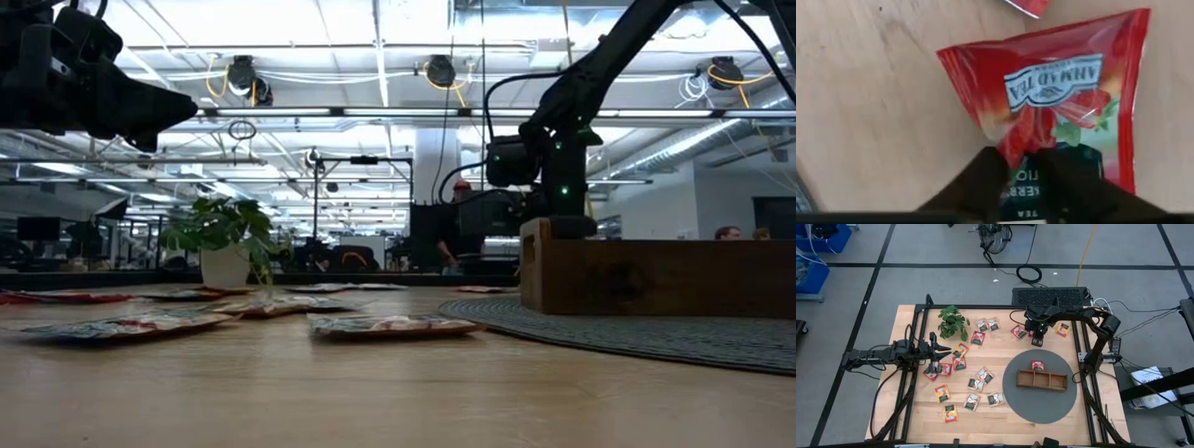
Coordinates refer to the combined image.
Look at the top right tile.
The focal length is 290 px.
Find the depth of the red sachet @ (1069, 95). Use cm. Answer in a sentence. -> Seen from the camera, the red sachet @ (1069, 95) lies at a depth of 8.0 cm.
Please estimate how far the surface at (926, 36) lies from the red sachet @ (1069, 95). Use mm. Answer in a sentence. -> In the real scene, the surface at (926, 36) and the red sachet @ (1069, 95) are separated by 42 mm, point to point.
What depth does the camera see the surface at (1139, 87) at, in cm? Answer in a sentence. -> Seen from the camera, the surface at (1139, 87) lies at a depth of 8.6 cm.
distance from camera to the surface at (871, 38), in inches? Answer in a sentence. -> The estimated depth of the surface at (871, 38) from the camera is 3.0 in.
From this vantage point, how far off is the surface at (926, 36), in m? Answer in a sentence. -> From the lens, the surface at (926, 36) is about 0.076 m away.
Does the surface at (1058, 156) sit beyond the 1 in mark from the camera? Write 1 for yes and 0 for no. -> 1
